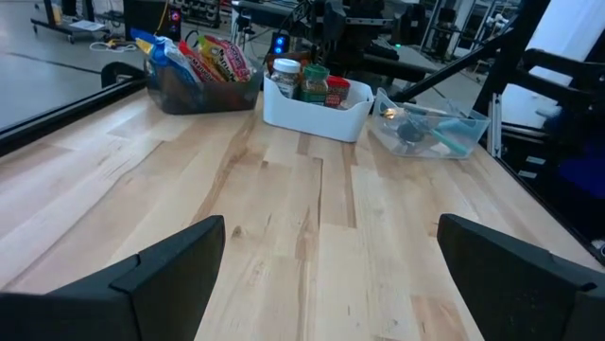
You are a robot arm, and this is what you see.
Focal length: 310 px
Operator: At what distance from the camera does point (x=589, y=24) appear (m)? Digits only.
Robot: 3.278
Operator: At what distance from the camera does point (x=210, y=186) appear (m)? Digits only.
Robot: 0.366
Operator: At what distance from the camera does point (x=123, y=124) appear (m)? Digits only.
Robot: 0.451
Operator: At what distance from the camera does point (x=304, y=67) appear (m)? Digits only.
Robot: 0.517
